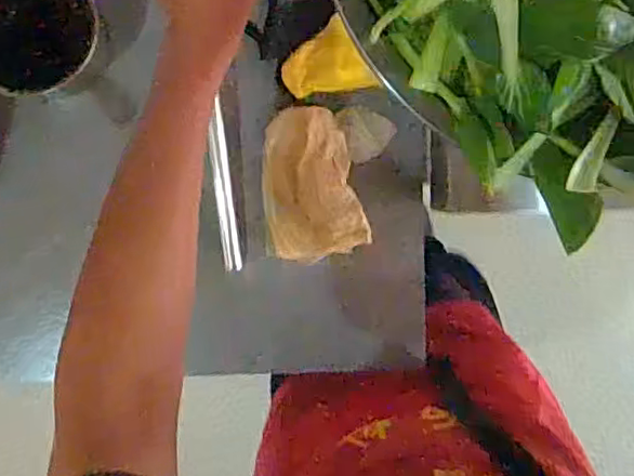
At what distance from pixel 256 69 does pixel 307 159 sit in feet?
0.383

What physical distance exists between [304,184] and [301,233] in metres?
0.054

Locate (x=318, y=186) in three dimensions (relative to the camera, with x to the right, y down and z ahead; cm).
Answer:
(0.2, -5.6, 71.8)

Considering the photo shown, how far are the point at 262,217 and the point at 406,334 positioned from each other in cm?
21.2

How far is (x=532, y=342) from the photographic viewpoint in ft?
2.685

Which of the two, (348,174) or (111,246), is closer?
(111,246)

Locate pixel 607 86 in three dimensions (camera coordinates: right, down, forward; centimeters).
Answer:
(16.6, -8.7, 37.3)

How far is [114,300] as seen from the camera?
1.320 feet

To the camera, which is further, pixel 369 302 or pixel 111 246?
pixel 369 302

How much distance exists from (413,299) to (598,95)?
42.3 centimetres

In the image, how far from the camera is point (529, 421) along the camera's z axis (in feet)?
2.249

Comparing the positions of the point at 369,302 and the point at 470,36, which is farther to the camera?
the point at 369,302

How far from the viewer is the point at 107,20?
0.695 metres

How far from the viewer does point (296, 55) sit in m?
0.719

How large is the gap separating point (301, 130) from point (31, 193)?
389 mm

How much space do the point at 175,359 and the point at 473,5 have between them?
10.85 inches

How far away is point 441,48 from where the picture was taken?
15.33 inches

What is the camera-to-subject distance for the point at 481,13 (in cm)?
36.7

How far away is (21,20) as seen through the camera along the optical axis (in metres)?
0.683

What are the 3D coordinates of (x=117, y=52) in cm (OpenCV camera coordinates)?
(-21.8, -20.3, 70.8)

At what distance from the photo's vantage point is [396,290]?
77.2 cm
